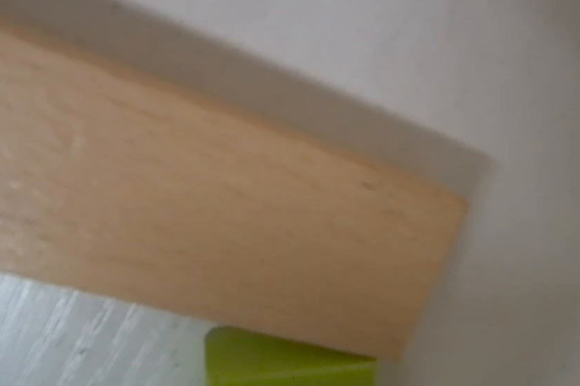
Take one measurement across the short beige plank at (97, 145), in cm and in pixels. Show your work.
Actual size ≈ 3.1 cm
Opposite edges: (47, 280), (126, 71)
Apparent size = √((126 - 47)² + (280 - 71)²) = 223 px
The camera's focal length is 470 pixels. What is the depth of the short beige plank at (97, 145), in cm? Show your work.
Depth = focal length · actual size / apparent size = 470 · 3.1 / 223 = 6.5 cm
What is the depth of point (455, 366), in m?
0.108
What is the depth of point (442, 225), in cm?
7.8
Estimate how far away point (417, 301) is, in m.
0.082
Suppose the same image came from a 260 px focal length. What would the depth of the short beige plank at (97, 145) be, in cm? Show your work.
Depth = focal length · actual size / apparent size = 260 · 3.1 / 223 = 3.6 cm
